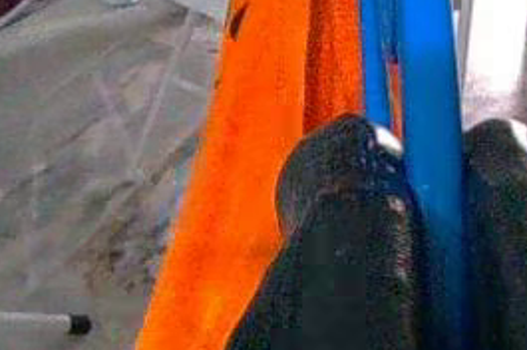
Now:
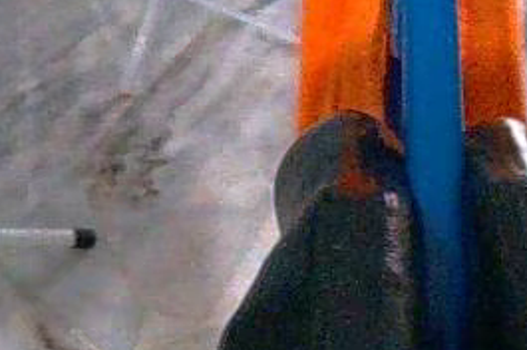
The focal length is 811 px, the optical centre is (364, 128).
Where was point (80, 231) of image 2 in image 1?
[76, 317]
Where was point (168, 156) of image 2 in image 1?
[166, 244]
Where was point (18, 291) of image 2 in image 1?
out of view
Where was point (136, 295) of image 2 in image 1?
out of view
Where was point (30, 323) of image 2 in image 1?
out of view
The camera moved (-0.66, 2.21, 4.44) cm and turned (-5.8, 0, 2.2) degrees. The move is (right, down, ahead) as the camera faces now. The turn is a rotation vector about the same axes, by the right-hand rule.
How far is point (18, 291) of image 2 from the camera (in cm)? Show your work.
In image 1: out of view, so can't triangulate
Depth ≈ 95.2 cm
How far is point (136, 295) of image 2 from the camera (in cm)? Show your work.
In image 1: out of view, so can't triangulate
Depth ≈ 95.7 cm
